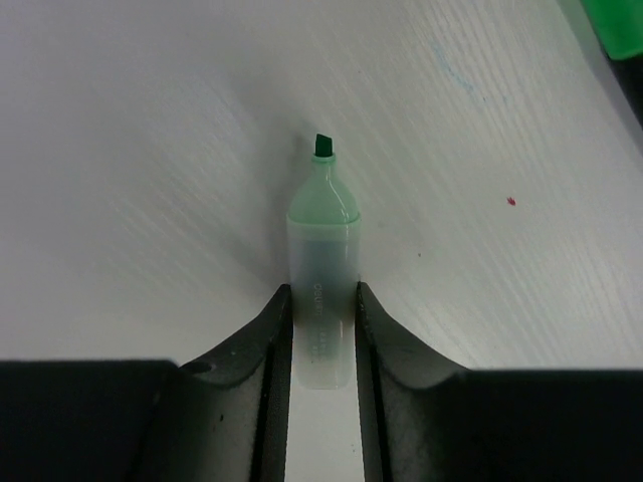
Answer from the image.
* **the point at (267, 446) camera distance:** 3.0 in.
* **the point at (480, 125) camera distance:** 4.8 in.
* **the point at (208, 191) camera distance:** 5.2 in.
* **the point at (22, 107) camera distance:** 4.7 in.
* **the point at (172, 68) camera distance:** 4.5 in.
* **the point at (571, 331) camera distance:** 6.5 in.
